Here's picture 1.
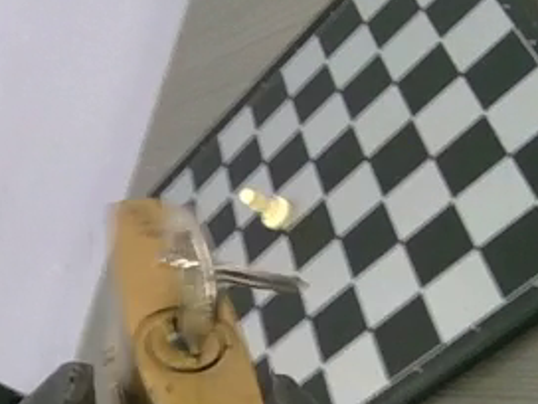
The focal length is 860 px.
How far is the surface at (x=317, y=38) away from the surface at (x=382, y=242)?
200 mm

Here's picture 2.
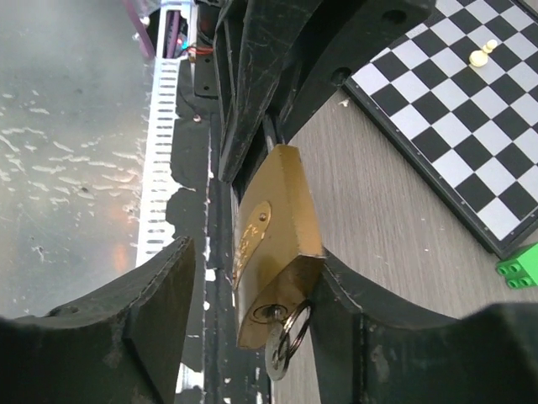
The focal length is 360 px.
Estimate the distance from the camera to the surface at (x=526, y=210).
406 mm

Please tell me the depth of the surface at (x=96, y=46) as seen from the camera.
430 mm

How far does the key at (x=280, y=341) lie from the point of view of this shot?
127 mm

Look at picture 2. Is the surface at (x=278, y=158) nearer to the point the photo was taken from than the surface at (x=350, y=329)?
nope

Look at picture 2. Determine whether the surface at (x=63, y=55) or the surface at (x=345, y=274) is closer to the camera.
the surface at (x=345, y=274)

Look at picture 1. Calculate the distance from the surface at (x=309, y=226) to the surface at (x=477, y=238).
127 mm

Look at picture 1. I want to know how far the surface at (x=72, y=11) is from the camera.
869 mm

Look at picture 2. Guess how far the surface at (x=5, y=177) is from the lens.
362 mm

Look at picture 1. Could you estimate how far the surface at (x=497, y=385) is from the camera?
406 mm

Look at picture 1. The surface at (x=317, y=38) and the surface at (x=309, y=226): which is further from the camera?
the surface at (x=317, y=38)

